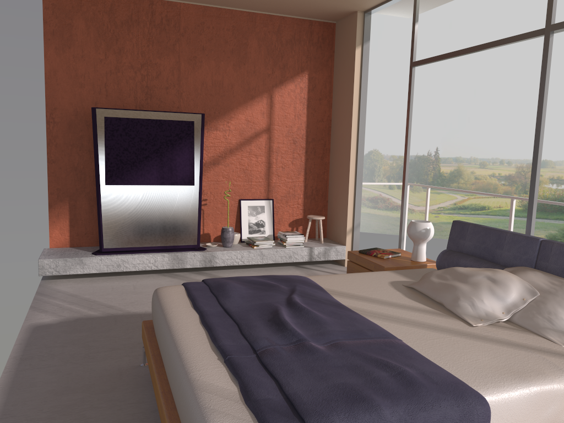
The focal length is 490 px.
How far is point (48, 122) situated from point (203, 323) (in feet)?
12.9

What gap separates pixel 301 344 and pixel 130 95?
14.4 feet

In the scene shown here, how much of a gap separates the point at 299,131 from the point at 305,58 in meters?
0.94

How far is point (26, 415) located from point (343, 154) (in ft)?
15.1

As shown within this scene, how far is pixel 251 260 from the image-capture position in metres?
5.83

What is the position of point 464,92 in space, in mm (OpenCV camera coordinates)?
(7894, -5171, 21181)

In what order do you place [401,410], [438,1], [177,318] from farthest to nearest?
[438,1]
[177,318]
[401,410]

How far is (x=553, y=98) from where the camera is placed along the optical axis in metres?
20.1

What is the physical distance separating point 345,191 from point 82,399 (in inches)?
164

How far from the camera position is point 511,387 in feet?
6.41

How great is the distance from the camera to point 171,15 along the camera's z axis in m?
5.70

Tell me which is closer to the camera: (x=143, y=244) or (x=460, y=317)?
(x=460, y=317)

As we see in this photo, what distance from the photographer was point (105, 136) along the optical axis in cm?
524

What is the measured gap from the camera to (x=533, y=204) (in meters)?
3.67

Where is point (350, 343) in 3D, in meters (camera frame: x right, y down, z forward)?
(0.32, 0.61, 2.26)

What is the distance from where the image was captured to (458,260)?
3513mm

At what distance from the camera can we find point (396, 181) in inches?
887

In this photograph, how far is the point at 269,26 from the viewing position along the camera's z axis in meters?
6.13

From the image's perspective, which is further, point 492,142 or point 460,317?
point 492,142

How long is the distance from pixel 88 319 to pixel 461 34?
21.1 metres

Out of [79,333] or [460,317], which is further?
[79,333]

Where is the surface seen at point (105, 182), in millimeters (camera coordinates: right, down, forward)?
(-1905, -318, 5270)

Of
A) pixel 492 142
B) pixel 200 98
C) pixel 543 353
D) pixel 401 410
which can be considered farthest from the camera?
pixel 492 142
